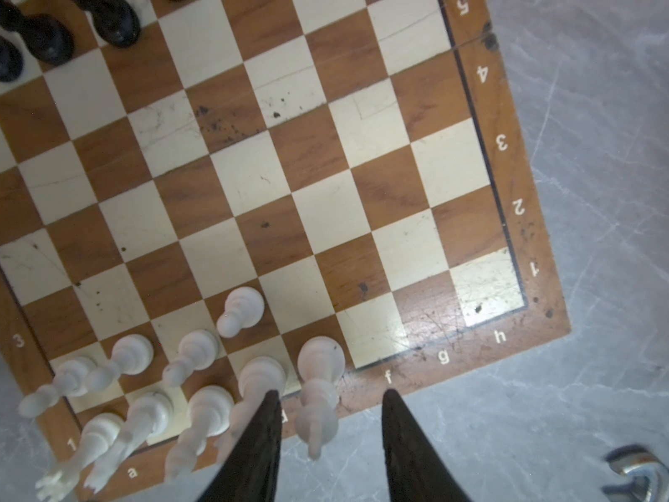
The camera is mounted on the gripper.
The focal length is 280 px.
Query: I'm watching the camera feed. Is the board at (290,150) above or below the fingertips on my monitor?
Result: above
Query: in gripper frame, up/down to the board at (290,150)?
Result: up: 2.7 in
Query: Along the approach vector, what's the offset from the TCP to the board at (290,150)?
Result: 2.2 in
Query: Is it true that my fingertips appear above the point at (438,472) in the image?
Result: yes
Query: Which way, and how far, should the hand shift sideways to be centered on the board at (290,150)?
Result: left: 0.6 in
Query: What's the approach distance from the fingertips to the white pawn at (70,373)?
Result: 0.9 in
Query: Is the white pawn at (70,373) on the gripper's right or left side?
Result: left
